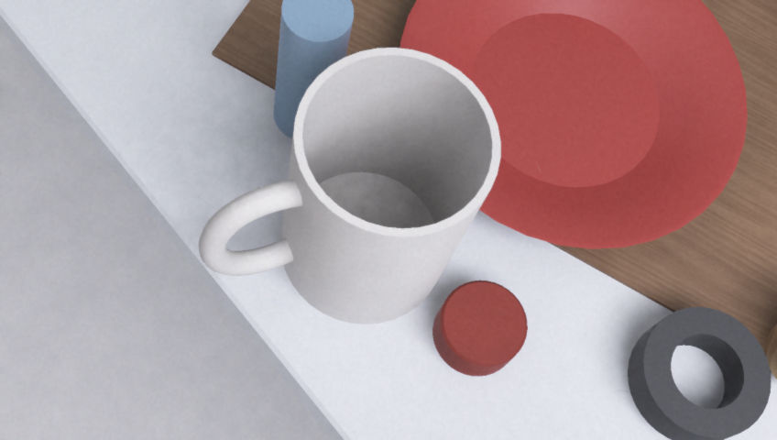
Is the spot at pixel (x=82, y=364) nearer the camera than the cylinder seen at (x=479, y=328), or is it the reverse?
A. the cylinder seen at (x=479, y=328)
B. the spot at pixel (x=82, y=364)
A.
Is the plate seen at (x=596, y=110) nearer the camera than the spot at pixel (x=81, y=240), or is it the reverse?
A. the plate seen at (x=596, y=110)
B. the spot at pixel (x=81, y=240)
A.
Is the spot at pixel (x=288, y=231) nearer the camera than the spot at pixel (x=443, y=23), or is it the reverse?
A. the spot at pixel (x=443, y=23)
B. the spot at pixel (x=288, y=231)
B.
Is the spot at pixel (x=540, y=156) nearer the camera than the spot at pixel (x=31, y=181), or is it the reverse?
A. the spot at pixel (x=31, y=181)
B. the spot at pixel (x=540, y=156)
B.
